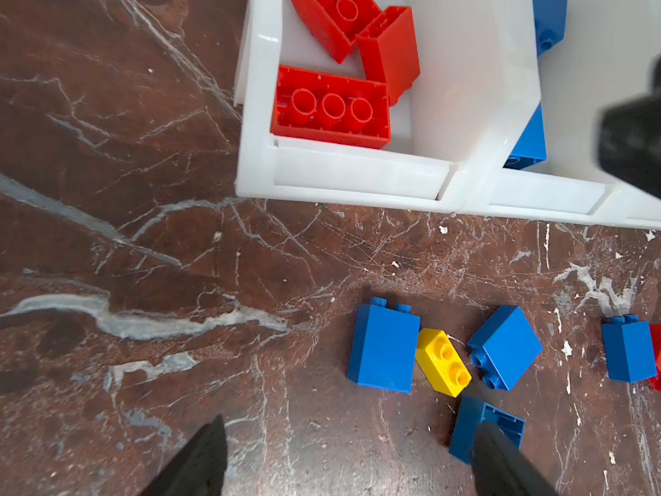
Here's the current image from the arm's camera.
Q1. Packing a shelf left to right in the order shown in the photo, does the yellow brick located at (439, 362) go in before or after the blue brick located at (625, 332)?
A1. before

Q2. If this photo were rotated 90 degrees clockwise, would the yellow brick located at (439, 362) be above or below the blue brick located at (625, 332)?
A2. above

